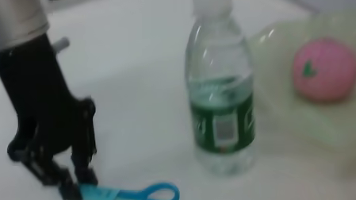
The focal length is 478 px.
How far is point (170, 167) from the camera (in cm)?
49.1
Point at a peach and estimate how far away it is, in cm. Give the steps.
Position in the image: (324, 69)
Endpoints: (325, 37), (325, 101)
Size in the image = 101 − 37 = 64 px
Actual size ≈ 6.9 cm
Depth = focal length × actual size / size in the image = 478 × 6.9 / 64 = 51.5 cm
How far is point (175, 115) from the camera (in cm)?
56.3
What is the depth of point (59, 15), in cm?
87.3
